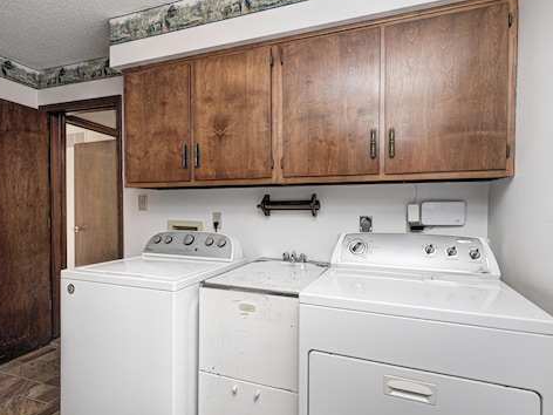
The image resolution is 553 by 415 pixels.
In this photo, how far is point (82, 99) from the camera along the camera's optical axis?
2.73 m

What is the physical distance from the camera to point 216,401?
1.40 meters

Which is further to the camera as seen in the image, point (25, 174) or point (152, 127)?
point (25, 174)

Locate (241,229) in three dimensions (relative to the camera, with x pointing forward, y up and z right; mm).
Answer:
(2121, -148, -233)

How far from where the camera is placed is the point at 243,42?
1.74 m

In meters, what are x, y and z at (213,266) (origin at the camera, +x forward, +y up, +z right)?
(1.72, -0.33, -0.35)

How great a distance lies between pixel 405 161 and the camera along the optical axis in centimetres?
146

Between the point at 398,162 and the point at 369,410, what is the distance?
1.03m

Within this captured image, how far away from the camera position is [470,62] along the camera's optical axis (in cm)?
135

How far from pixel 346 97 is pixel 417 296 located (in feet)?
3.20

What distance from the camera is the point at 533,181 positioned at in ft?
3.84

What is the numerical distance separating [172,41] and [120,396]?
1927mm

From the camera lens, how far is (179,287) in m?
1.38

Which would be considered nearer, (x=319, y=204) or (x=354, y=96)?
(x=354, y=96)

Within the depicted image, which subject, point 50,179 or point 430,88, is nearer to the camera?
point 430,88

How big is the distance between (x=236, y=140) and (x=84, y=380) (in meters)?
1.43

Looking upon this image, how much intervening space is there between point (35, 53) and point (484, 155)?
3298mm

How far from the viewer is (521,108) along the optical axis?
1269mm

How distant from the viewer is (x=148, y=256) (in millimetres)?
2040

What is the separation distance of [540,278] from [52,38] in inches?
128

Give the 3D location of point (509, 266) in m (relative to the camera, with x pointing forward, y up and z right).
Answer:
(1.39, -0.27, 1.05)

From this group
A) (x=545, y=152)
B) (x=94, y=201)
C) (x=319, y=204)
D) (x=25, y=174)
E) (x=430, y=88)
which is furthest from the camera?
(x=94, y=201)

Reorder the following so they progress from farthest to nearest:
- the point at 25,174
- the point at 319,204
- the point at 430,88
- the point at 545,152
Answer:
1. the point at 25,174
2. the point at 319,204
3. the point at 430,88
4. the point at 545,152
